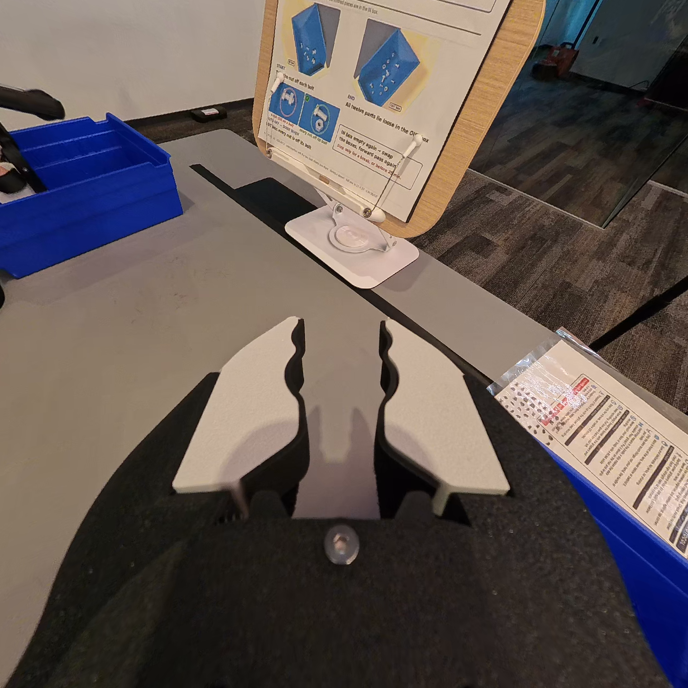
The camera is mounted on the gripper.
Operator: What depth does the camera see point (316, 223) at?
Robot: 56.4 cm
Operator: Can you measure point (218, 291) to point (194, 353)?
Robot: 11.5 cm
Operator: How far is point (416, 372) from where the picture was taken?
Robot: 9.4 cm
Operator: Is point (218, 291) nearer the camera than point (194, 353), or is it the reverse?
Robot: point (194, 353)
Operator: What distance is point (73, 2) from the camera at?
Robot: 177.2 cm
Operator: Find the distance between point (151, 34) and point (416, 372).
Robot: 332.4 cm
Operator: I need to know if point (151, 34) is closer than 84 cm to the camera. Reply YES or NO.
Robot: NO
